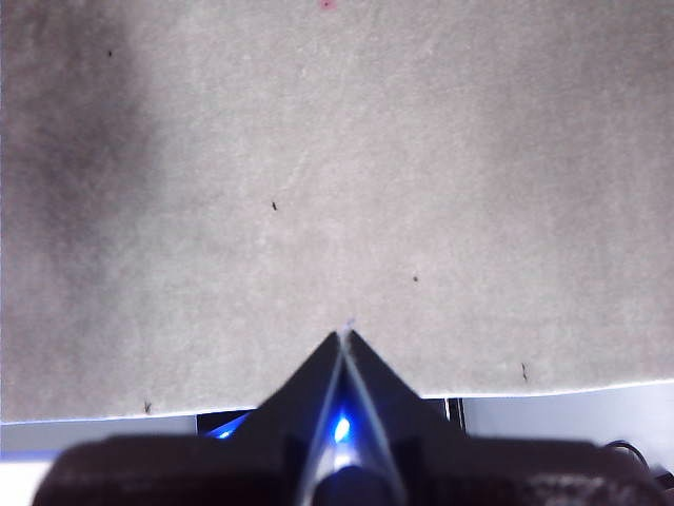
Query: I'd like the distance from the camera to the spot at pixel (365, 480). Roughly is fine.
Result: 0.09 meters
Query: The spot at pixel (365, 480) is how far from the spot at pixel (504, 63)? Roughly is fine.
Result: 0.26 meters
Query: Let me check the distance from the spot at pixel (91, 81) to the spot at pixel (206, 66). Roughly is fine.
Result: 0.09 meters
Query: Which sits in front relative to the camera, the spot at pixel (504, 63) or the spot at pixel (91, 81)?
Result: the spot at pixel (504, 63)
Query: Could you check which is nearer to the camera, the spot at pixel (422, 39) or the spot at pixel (20, 366)?
Result: the spot at pixel (422, 39)
Query: Depth of the spot at pixel (571, 240) from the viewer? Roughly is fine.
Result: 0.27 meters
Query: Please report the distance between the lens and the spot at pixel (206, 66). Roughly is fine.
Result: 0.32 meters
Query: how far the spot at pixel (571, 240) from the spot at pixel (20, 366)
Roughly is fine.
Result: 0.38 meters
